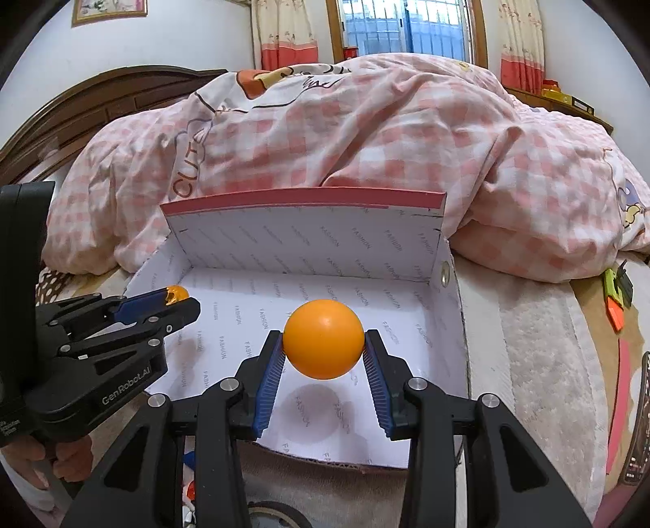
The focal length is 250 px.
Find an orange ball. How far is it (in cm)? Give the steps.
Pixel: (323, 338)
Edges: (295, 310), (352, 367)
Size in pixels = sqrt((352 - 295)**2 + (367 - 310)**2) = 81 px
True size ~ 3.6 cm
Distance = focal length * true size / size in pixels = 250 * 3.6 / 81 = 11.1 cm
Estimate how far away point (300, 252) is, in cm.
22.7
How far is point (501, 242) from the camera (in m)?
0.19
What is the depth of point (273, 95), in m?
0.23
